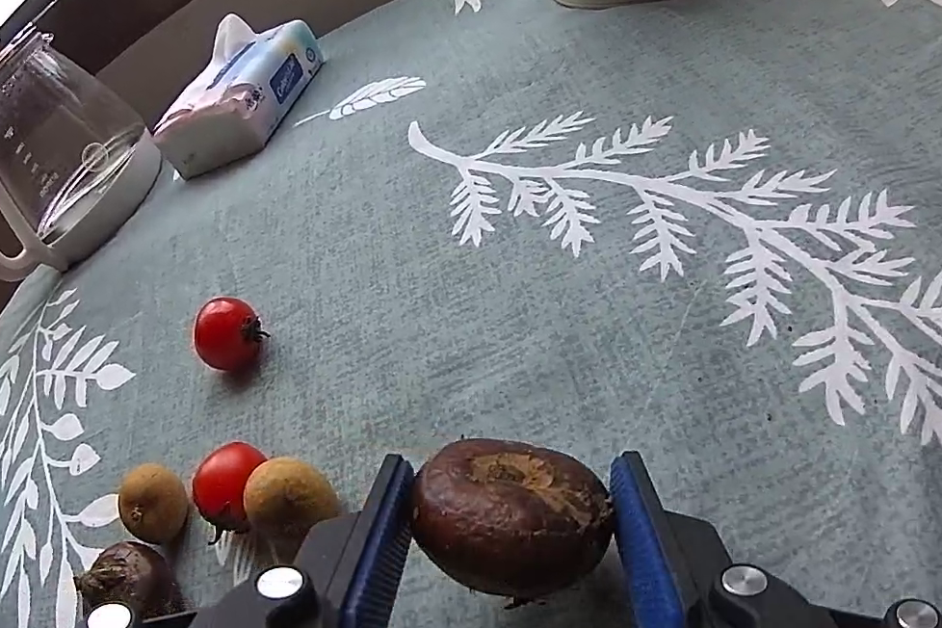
The distance from the white handle near [6, 267] to the red cherry tomato near [225, 336] is 34.8 centimetres.
To fit around the dark brown wrinkled fruit near [509, 518], the fingers should spread 3.7 centimetres.
From the camera's viewpoint, the farther of the white handle near [6, 267] and the red cherry tomato near [225, 336] is the white handle.
